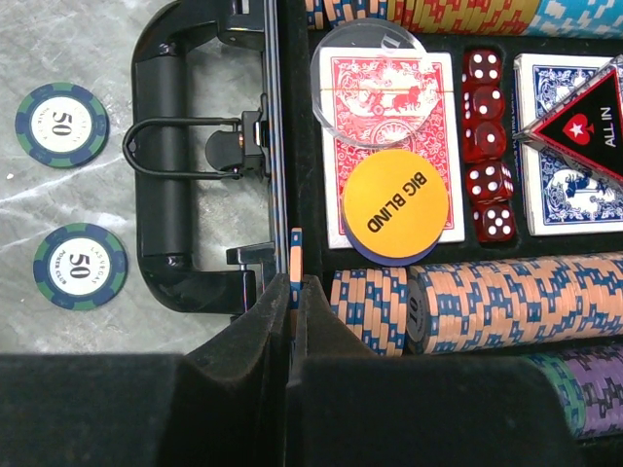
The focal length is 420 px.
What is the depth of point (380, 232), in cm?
18.2
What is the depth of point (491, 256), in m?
0.200
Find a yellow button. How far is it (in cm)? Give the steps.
Location: (395, 197)
Endpoints: (396, 149), (396, 257)
Apparent span = 257 - 149 = 108 px
Real span ≈ 4.7 cm
Distance from the camera = focal length · real span / apparent span = 420 · 4.7 / 108 = 18.3 cm
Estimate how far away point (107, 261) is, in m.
0.194
